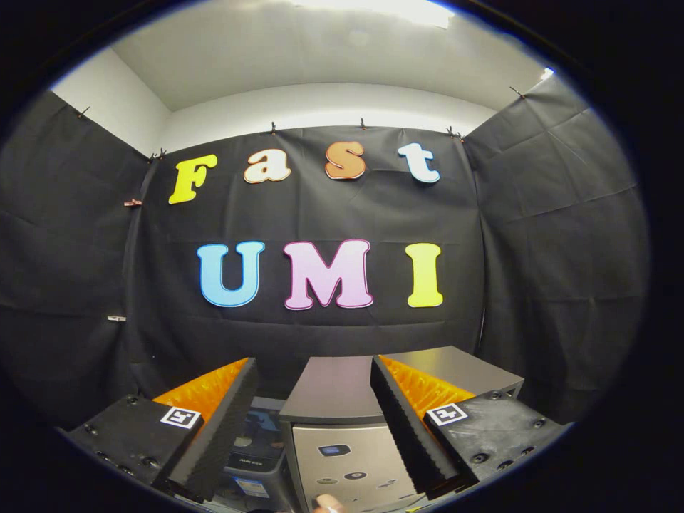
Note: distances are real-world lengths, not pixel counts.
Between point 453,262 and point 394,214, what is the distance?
352 millimetres

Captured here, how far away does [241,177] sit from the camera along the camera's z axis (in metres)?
1.019

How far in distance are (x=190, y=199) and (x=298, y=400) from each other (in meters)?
1.154

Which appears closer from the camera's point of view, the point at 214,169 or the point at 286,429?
the point at 286,429

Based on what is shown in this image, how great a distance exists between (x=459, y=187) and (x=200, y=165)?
1.377 metres

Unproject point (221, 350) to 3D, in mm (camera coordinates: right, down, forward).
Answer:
(-505, 458, 820)

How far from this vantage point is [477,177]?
3.228 feet

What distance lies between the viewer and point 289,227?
964 millimetres

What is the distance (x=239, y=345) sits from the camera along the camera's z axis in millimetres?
832

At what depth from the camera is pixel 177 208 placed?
971 mm

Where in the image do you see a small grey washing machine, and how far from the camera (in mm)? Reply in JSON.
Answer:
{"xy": [335, 391], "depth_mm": 346}

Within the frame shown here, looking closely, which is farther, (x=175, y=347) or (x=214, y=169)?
(x=214, y=169)

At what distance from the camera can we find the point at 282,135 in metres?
1.095

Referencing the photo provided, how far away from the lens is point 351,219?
3.214ft

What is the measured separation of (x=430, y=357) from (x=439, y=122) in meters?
1.513

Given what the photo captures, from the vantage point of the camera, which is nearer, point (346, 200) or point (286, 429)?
point (286, 429)

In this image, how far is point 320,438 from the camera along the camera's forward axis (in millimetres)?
243

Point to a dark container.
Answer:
(256, 442)

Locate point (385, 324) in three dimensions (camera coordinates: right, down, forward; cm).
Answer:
(17.7, 30.7, 88.3)
